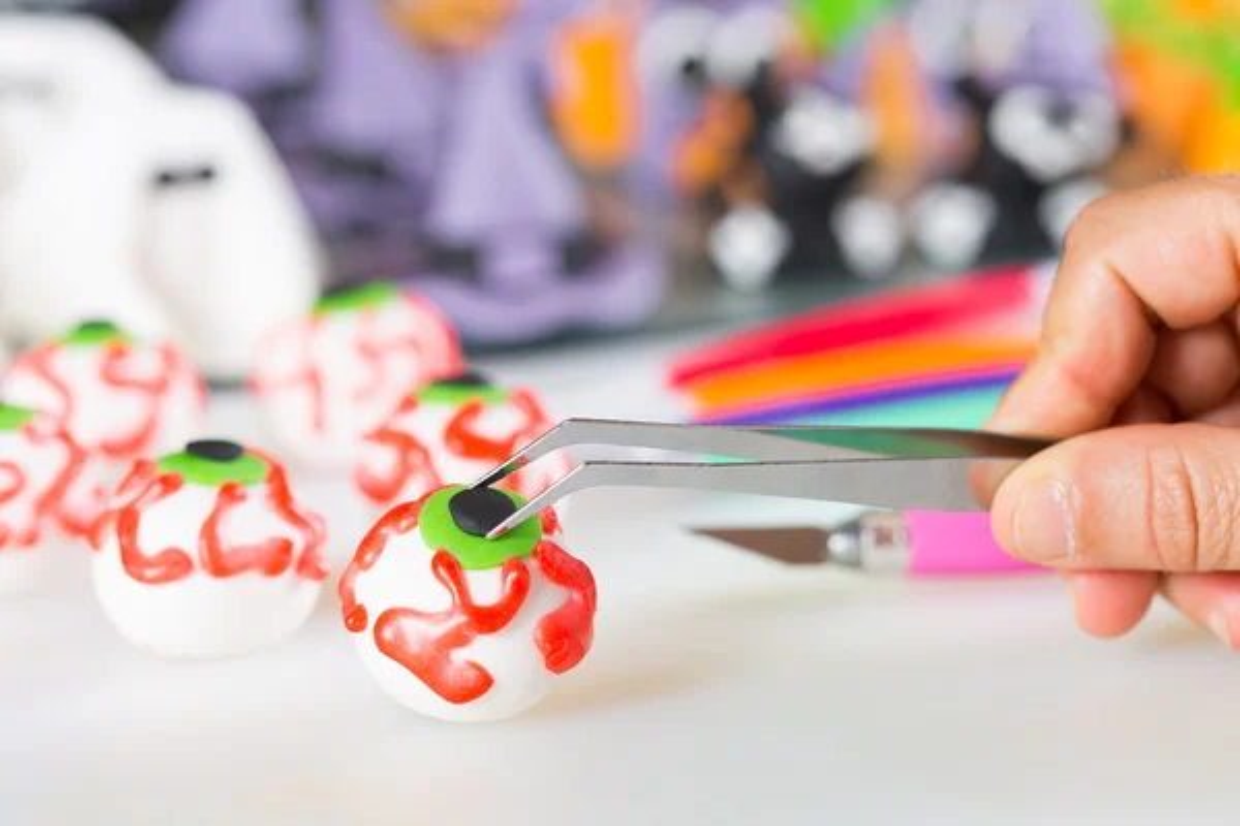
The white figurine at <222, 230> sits 54 centimeters from the camera.
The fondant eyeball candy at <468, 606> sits 34 centimeters from the camera.
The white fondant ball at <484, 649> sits 34 centimeters from the camera.
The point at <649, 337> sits 57 centimeters from the camera.
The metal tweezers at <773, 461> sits 35 centimeters from the camera.
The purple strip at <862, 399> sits 49 centimeters from the camera.
